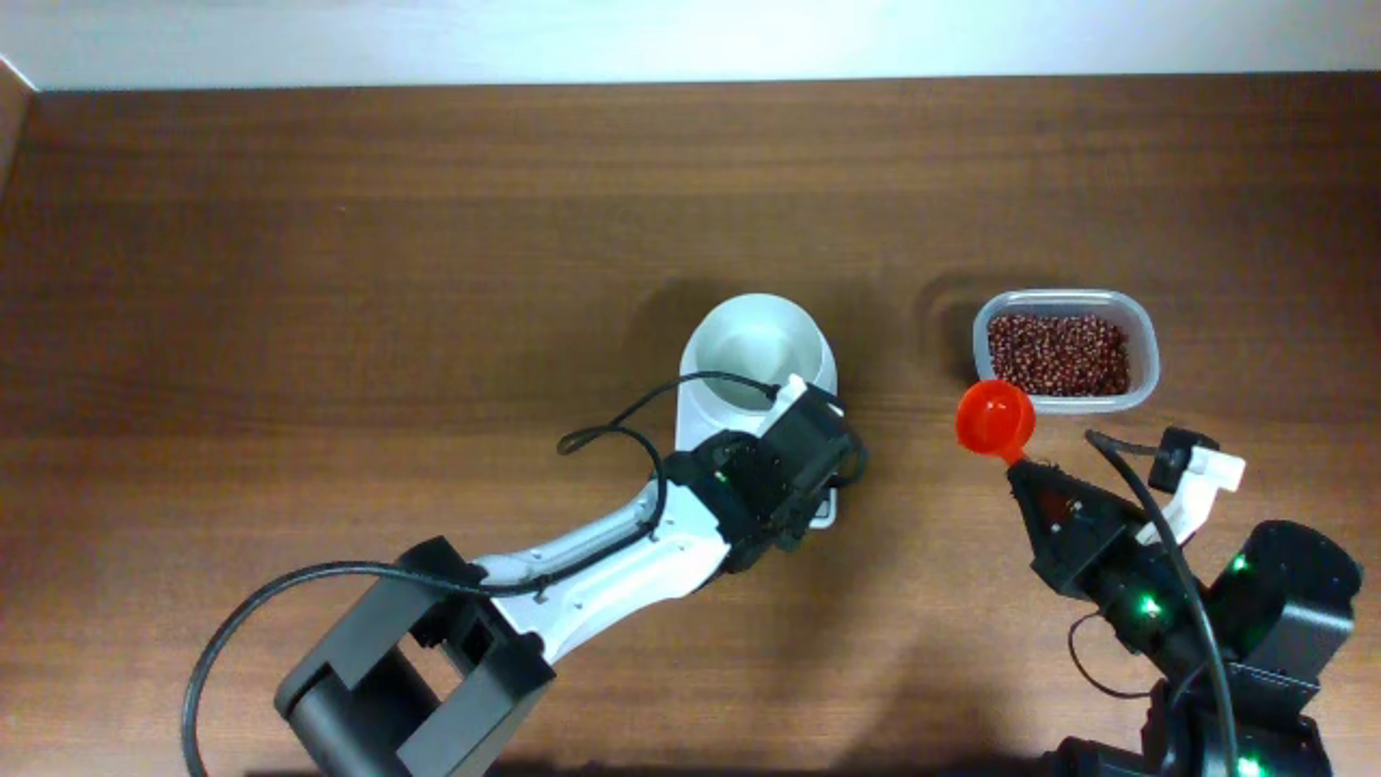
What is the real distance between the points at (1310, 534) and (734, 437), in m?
0.402
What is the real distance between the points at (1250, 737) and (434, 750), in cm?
42.0
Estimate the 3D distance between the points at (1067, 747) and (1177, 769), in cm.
20.2
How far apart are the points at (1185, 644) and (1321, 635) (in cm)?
8.6
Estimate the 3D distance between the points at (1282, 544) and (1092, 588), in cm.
12.3
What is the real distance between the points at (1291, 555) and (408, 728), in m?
0.468
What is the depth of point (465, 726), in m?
0.440
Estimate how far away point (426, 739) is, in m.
0.445
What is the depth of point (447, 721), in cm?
44.3
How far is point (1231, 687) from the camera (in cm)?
54.5
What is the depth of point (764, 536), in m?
0.638
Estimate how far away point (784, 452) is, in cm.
67.1
